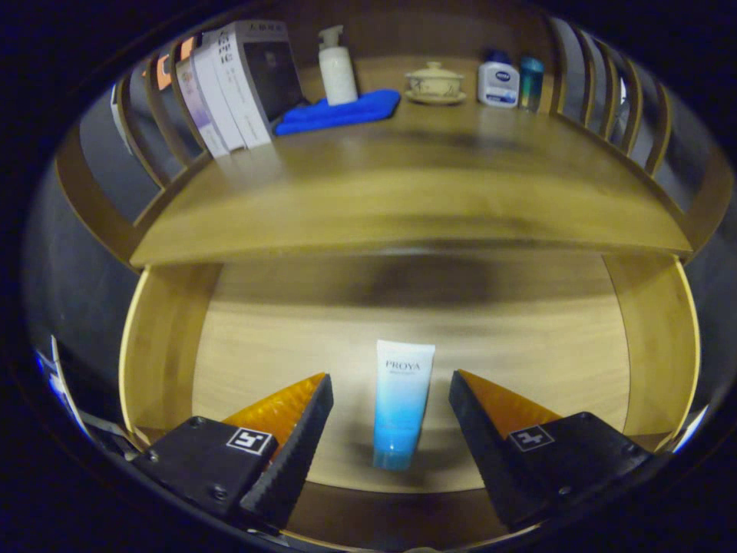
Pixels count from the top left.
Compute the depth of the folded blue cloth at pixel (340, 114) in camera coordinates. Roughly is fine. I'd estimate 0.22 meters.
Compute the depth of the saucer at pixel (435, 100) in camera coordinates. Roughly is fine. I'd estimate 0.24 meters.
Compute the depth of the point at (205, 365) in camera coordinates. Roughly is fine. I'd estimate 0.22 meters.
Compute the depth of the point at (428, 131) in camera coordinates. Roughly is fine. I'd estimate 0.18 meters.
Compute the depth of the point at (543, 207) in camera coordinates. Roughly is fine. I'd estimate 0.11 meters.
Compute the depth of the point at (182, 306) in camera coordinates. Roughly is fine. I'd estimate 0.22 meters.
